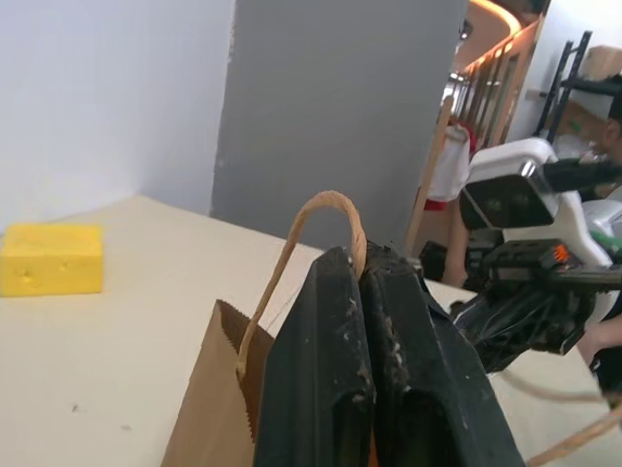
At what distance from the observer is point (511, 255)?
0.212 m

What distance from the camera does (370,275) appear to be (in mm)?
77

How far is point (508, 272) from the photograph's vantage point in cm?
21.2

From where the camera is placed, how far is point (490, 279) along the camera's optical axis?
0.218 meters

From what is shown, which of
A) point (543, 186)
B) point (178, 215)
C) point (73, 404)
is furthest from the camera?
point (178, 215)

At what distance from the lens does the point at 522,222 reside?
205mm

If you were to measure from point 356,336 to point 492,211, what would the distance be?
17.3 centimetres

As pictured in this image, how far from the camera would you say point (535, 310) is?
0.200 metres

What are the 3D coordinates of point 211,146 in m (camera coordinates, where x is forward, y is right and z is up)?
(1.044, -0.241, 0.214)

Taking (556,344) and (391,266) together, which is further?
(556,344)

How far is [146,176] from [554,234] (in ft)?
2.595

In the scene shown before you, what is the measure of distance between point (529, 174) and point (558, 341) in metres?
0.083

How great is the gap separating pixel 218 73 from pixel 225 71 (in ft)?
0.083

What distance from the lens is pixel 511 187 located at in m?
0.196

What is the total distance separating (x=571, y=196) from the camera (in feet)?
0.649

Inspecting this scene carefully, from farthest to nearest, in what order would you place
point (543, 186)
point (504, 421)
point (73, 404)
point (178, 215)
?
point (178, 215) > point (73, 404) > point (543, 186) > point (504, 421)

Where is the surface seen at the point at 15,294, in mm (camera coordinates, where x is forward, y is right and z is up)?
(462, -315, -66)

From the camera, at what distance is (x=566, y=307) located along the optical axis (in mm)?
201

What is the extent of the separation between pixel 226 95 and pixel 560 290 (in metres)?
0.924

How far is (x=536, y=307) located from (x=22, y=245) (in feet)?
1.650

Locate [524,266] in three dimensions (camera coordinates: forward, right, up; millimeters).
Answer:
(206, 105, -16)

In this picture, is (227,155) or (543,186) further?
(227,155)
